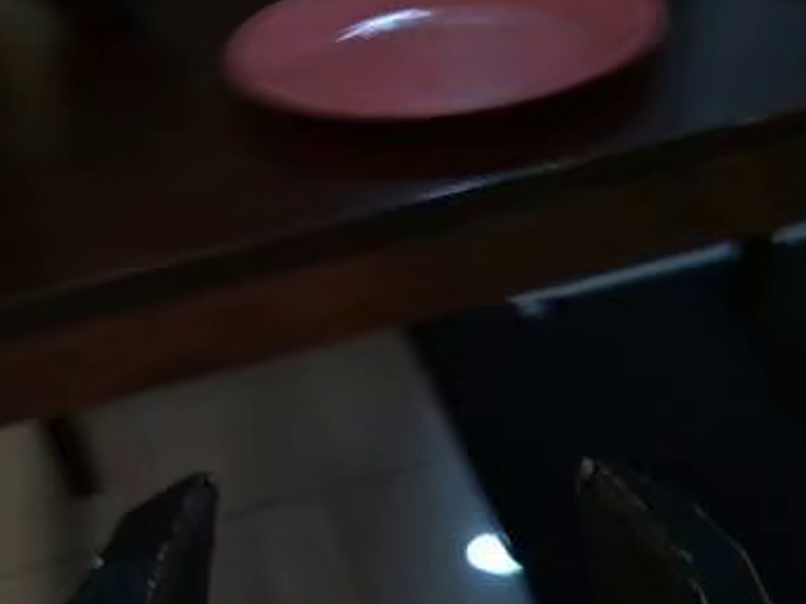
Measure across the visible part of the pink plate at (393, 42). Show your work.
True span ≈ 21.3 cm
Edges: (225, 64), (664, 9)
Apparent span = √((664 - 225)² + (64 - 9)²) = 442 px
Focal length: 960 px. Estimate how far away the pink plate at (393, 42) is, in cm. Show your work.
Distance = focal length × true span / apparent span = 960 × 21.3 / 442 = 46.3 cm
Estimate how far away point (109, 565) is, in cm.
8.7
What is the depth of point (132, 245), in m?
0.389
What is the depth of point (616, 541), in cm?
9.8
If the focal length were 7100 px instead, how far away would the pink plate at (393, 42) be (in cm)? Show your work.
Distance = focal length × true span / apparent span = 7100 × 21.3 / 442 = 342.1 cm
